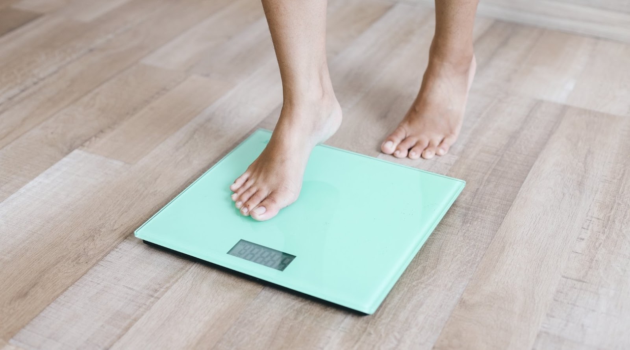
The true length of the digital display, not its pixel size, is 7.2 cm.
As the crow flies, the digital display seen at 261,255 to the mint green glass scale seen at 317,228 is 8.1 cm.
